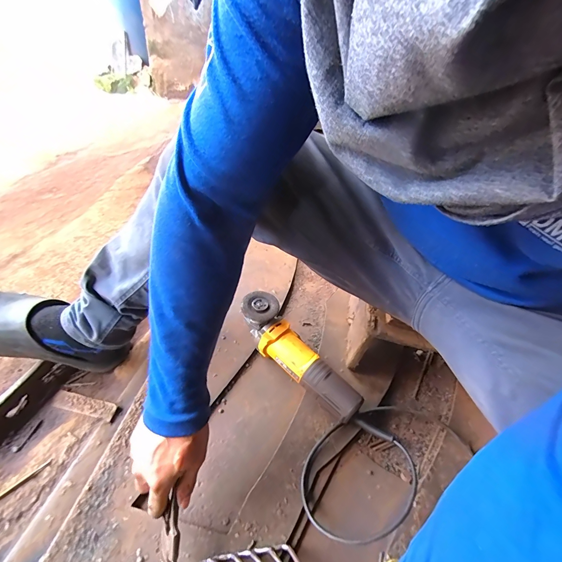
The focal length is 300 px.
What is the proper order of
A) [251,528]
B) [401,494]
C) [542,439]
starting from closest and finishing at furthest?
[542,439] < [251,528] < [401,494]

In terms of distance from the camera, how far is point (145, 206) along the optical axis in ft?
1.438

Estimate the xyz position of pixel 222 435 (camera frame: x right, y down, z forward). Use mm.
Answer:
(-95, 251, 494)

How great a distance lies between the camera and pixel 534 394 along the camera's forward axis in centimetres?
27.6

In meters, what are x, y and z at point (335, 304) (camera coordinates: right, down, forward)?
(0.129, 0.056, 0.722)

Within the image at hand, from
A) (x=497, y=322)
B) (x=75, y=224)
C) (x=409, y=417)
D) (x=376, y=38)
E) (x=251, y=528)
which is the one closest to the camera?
(x=376, y=38)

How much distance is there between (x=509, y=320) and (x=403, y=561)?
0.245m

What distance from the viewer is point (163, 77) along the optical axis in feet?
6.977

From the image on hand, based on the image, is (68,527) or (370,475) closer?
(68,527)

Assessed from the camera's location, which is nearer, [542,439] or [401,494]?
[542,439]

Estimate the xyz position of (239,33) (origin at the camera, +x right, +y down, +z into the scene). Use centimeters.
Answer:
(-2.9, -17.6, 21.7)

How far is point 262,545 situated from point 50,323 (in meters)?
0.448

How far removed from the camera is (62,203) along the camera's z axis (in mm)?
974

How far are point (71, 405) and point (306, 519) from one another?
0.412 metres

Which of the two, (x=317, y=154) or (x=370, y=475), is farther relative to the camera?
(x=370, y=475)

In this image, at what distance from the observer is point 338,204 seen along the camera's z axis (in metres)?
0.380

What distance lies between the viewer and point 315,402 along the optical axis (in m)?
0.544

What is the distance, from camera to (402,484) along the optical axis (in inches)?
19.12

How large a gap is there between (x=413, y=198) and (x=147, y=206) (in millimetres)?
375

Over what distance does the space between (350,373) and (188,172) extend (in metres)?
0.477

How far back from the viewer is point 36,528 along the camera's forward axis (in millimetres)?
388

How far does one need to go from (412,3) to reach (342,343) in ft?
1.953

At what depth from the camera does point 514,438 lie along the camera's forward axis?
0.796 ft
